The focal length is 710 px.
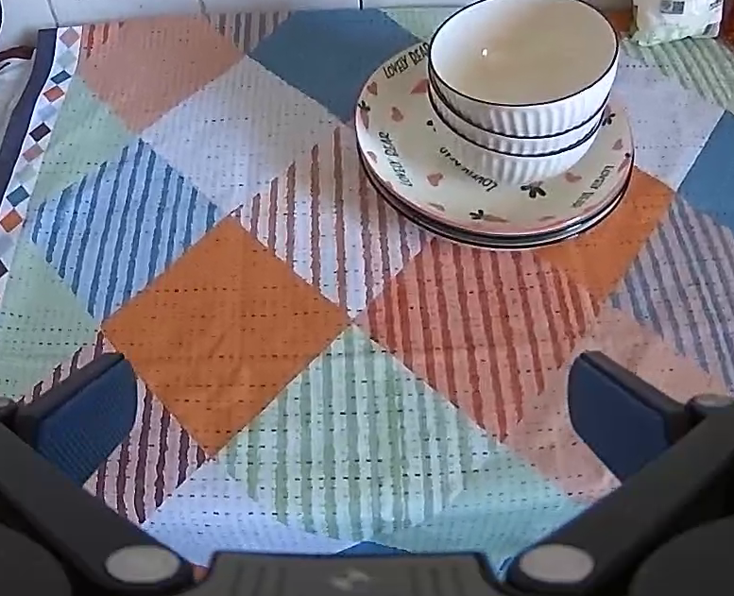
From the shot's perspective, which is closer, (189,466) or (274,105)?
(189,466)

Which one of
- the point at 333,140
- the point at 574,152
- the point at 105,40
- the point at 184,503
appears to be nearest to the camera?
the point at 184,503

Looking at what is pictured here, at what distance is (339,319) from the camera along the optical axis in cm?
45.4

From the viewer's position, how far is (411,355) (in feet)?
1.440

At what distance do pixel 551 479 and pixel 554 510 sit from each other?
0.062ft

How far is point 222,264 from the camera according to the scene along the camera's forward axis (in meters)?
0.479

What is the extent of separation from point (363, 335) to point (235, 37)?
1.061 feet

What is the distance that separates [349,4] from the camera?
0.618 m

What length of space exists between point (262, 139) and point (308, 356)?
19.4 cm

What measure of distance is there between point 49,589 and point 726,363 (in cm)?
45.5

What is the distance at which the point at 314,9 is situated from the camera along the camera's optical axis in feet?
2.035

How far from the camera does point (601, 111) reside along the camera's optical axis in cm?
41.1

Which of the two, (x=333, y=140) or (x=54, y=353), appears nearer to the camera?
(x=54, y=353)

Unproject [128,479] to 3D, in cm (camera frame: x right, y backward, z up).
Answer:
(-14.1, -40.0, -11.3)

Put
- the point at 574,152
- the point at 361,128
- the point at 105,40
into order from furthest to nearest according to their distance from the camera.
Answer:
the point at 105,40 > the point at 361,128 > the point at 574,152

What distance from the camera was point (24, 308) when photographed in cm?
46.4

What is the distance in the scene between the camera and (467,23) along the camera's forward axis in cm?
44.1

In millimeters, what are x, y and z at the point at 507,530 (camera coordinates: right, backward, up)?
(80, -382, -134)

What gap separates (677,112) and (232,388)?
425 mm

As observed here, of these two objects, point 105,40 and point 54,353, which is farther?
point 105,40

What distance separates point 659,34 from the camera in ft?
1.911

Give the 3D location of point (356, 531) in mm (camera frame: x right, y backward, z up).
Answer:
(-5, -387, -133)
